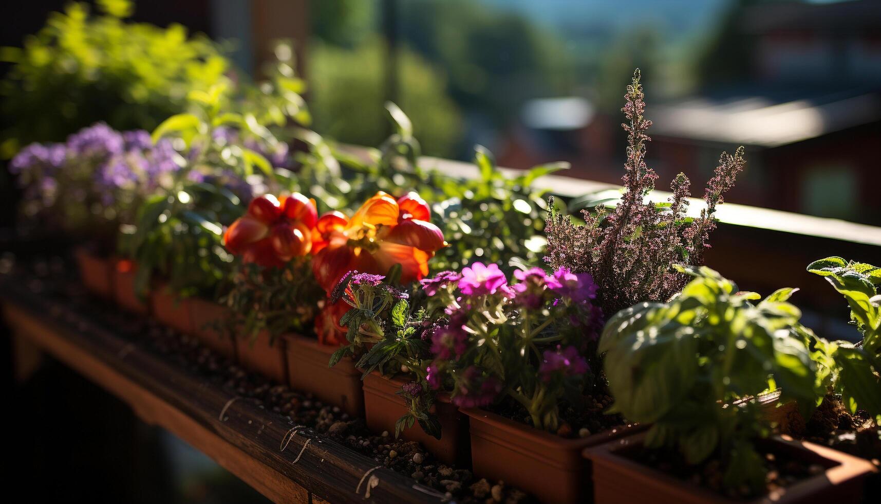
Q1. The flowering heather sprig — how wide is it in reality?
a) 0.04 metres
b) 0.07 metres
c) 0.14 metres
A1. c)

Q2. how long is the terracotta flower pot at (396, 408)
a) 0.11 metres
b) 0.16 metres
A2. a)

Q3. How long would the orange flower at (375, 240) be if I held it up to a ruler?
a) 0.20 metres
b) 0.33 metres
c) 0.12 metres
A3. c)

